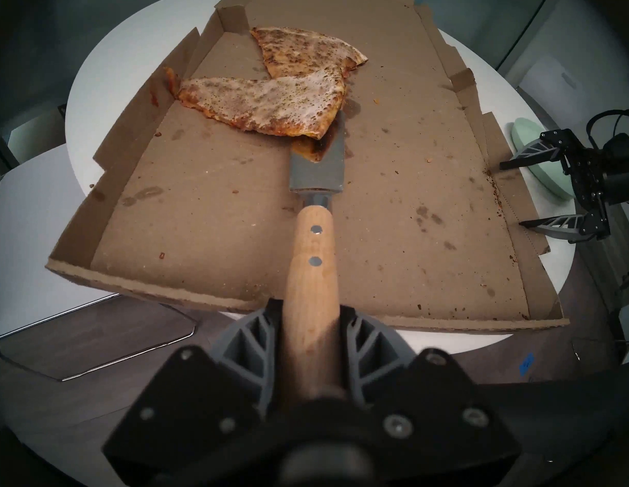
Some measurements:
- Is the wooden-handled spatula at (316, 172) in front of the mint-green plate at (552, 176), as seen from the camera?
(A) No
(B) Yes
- B
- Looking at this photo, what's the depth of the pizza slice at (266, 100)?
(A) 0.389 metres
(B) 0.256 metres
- B
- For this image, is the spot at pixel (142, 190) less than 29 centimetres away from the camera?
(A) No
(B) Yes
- B
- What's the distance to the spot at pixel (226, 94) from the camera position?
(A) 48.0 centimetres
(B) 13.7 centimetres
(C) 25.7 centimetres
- C
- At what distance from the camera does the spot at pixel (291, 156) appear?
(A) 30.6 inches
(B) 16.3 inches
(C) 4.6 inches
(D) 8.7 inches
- D
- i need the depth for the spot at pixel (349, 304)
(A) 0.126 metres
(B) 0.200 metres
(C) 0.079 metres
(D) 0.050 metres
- B
